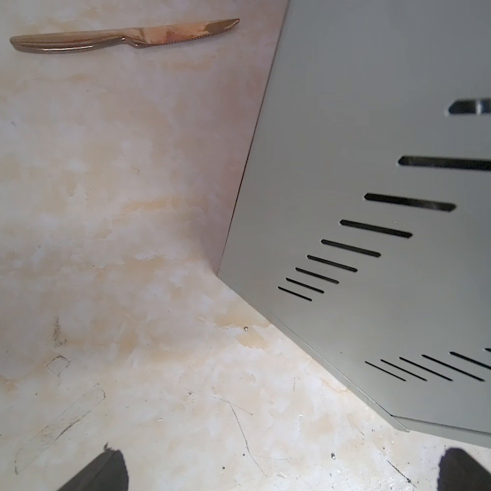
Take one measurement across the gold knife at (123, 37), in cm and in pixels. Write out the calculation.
Physical size ≈ 20.1 cm
Edges: (13, 46), (229, 30)
Apparent size = √((229 − 13)² + (46 − 30)²) = 217 px
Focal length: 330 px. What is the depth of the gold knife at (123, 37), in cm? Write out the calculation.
Distance from the camera = focal length × physical size / apparent size = 330 × 20.1 / 217 = 30.6 cm
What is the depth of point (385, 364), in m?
0.21
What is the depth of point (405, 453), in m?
0.30
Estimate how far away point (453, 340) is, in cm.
14.4
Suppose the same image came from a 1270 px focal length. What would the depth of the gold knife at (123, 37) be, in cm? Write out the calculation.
Distance from the camera = focal length × physical size / apparent size = 1270 × 20.1 / 217 = 117.6 cm
